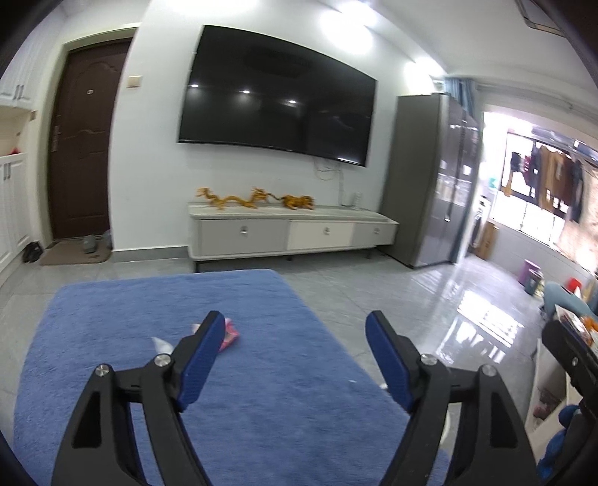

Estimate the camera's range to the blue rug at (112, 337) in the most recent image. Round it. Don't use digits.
twenty-eight centimetres

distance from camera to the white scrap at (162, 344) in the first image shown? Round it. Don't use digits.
thirty centimetres

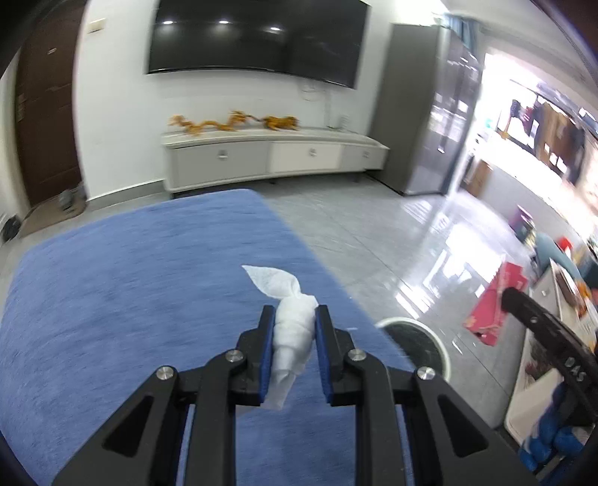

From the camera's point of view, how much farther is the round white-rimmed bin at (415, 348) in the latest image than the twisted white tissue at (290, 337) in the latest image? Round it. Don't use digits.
forty-three centimetres

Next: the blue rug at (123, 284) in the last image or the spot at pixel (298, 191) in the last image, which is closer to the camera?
the blue rug at (123, 284) in the last image

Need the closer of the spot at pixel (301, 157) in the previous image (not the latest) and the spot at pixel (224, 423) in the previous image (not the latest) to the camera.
the spot at pixel (224, 423) in the previous image (not the latest)

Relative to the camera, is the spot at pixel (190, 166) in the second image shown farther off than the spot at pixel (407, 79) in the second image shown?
nope

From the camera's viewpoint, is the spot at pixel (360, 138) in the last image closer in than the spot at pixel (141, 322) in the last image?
nope

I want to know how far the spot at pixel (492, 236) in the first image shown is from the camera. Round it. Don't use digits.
two hundred seventy-one centimetres

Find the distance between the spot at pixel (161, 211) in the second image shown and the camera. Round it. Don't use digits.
thirty-eight centimetres

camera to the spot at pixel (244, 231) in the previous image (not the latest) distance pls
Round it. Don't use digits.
one hundred forty centimetres

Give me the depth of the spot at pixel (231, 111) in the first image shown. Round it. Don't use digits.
one hundred twenty-four centimetres

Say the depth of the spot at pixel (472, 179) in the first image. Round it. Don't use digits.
one hundred ninety-nine centimetres

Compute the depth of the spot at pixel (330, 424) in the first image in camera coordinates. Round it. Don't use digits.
twenty-three centimetres

